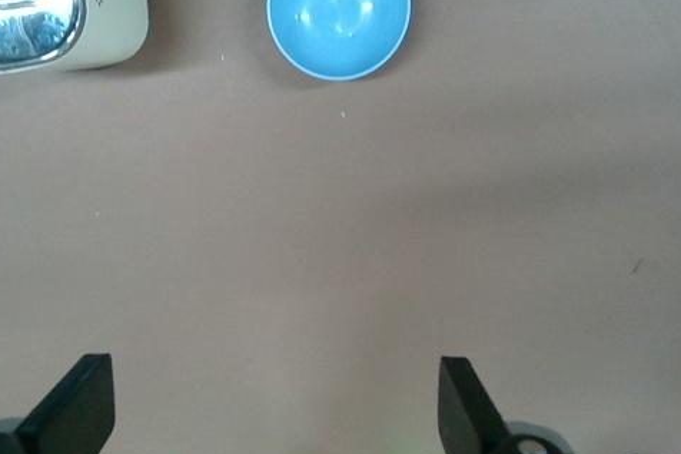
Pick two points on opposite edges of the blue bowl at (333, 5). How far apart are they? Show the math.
Actual size ≈ 13.7 cm
Endpoints: (266, 5), (409, 5)
Size in the image = 409 - 266 = 143 px
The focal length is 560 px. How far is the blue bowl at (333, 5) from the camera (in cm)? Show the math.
Depth = focal length * actual size / size in the image = 560 * 13.7 / 143 = 53.7 cm
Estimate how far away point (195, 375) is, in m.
0.670
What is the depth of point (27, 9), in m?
0.411
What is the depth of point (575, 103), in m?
0.585
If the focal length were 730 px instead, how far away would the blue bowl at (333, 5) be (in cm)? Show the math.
Depth = focal length * actual size / size in the image = 730 * 13.7 / 143 = 69.9 cm
